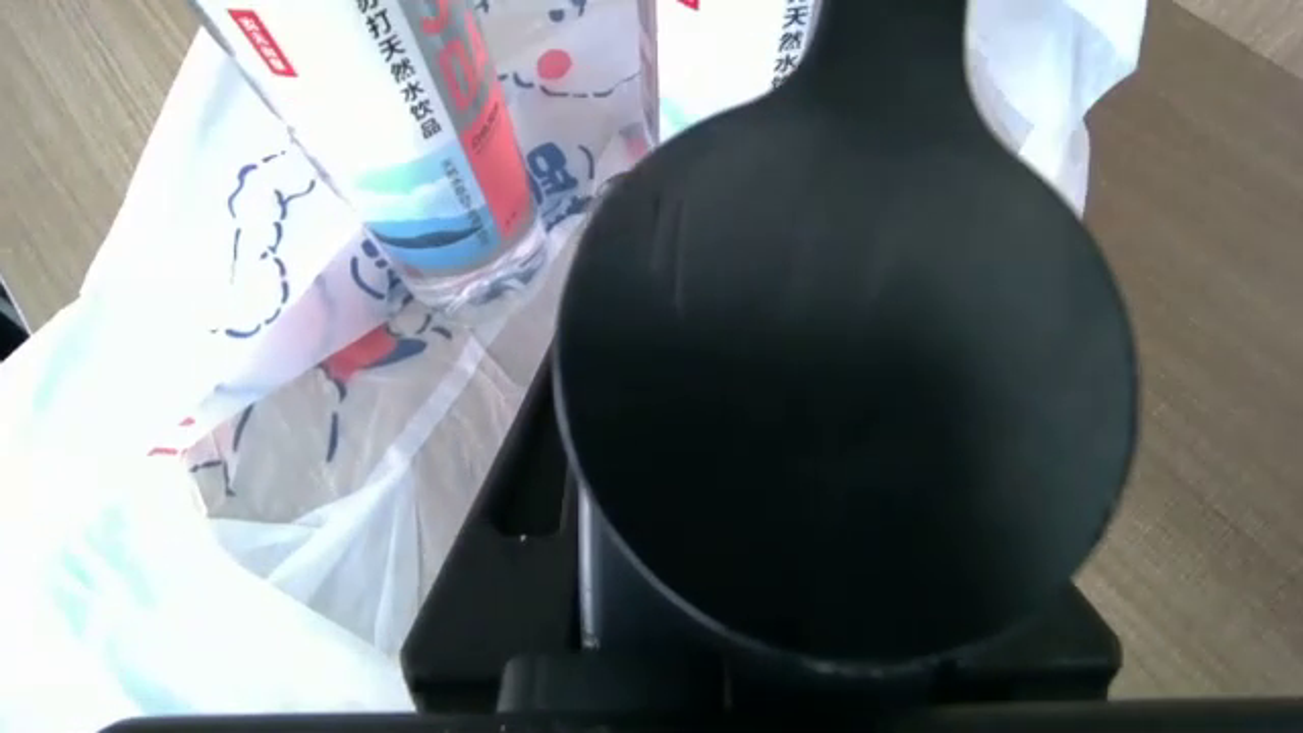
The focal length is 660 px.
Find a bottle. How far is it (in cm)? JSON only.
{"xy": [369, 70], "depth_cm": 14.6}
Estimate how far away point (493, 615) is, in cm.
7.2
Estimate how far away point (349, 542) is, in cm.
22.9
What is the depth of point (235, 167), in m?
0.189
